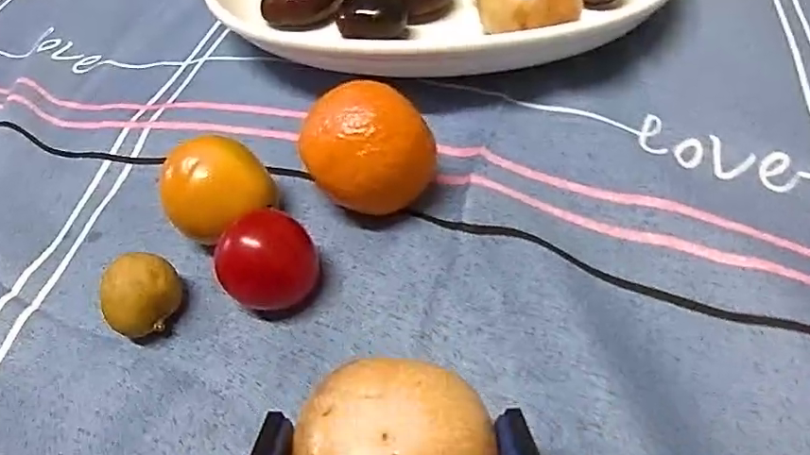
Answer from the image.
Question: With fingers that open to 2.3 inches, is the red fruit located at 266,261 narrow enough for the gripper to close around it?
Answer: Yes

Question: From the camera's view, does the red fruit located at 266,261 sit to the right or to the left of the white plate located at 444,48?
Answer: left

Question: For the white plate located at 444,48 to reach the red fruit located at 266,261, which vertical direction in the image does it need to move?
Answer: down

